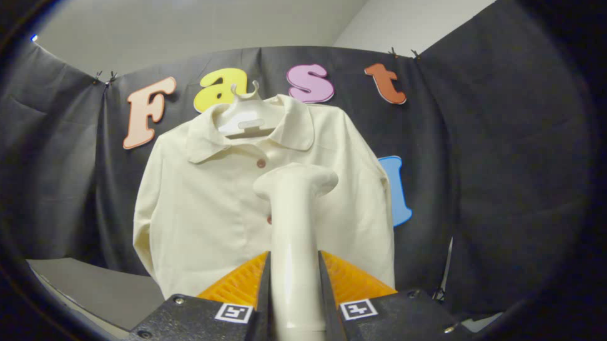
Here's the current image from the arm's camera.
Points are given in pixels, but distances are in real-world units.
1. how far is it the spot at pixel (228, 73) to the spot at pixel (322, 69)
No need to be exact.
41 cm
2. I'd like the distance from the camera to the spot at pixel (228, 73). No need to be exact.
72 cm
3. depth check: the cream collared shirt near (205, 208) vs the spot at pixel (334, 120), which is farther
The spot at pixel (334, 120)
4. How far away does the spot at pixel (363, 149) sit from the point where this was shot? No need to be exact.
37 cm
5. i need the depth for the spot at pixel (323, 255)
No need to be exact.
13 cm
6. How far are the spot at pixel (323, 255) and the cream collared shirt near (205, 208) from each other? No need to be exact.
22 cm
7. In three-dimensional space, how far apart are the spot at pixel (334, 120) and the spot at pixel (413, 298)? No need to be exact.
38 cm
